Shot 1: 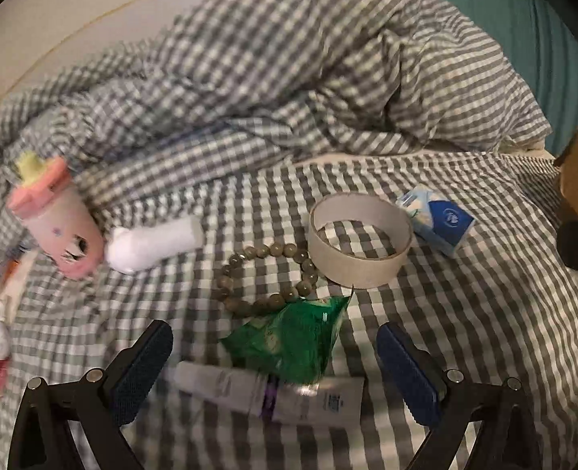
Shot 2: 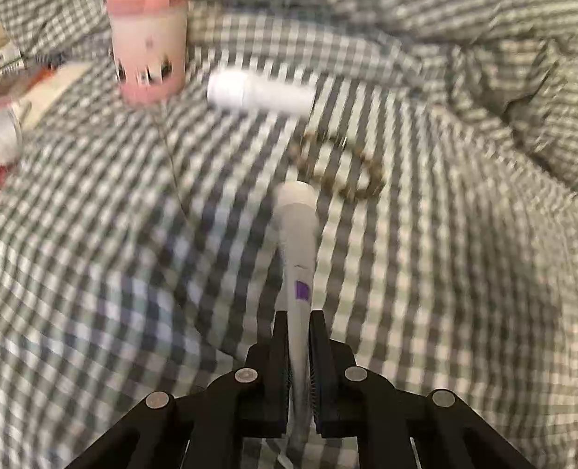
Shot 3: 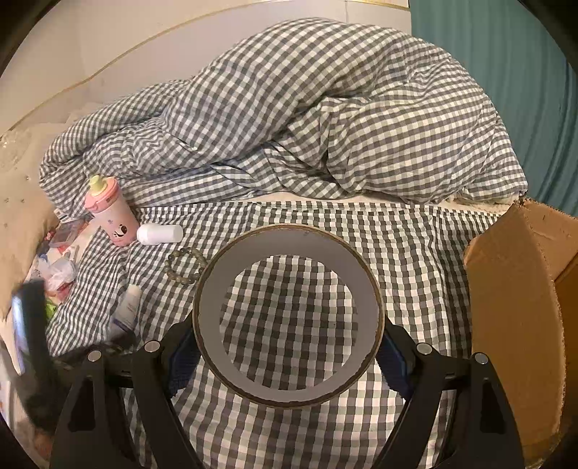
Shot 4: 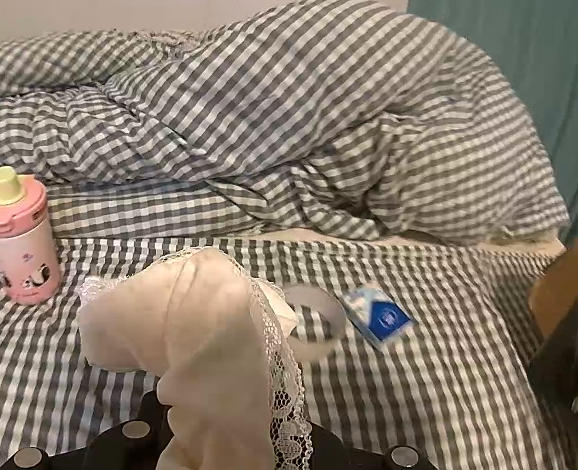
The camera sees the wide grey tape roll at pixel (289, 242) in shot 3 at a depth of 11.8 centimeters.
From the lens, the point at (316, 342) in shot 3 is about 22.8 centimeters away.
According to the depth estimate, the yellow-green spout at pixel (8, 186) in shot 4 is 25.4 centimeters from the camera.
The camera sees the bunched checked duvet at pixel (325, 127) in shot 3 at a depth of 29.5 centimeters.
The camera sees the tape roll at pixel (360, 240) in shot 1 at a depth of 20.5 centimeters.
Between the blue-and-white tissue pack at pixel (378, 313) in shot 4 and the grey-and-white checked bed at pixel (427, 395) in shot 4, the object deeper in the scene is the blue-and-white tissue pack.
